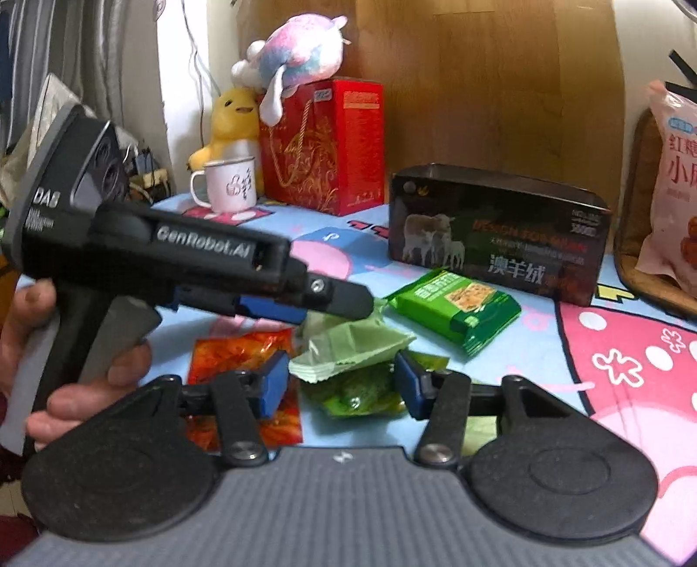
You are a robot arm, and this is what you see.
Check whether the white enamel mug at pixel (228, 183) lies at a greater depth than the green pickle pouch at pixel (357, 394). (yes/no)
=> yes
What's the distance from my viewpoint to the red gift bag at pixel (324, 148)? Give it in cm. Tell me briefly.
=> Looks like 42.5 cm.
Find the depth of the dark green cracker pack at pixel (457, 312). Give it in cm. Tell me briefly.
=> The depth is 19.4 cm.
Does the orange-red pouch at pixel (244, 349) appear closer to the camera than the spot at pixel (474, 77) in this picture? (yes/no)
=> yes
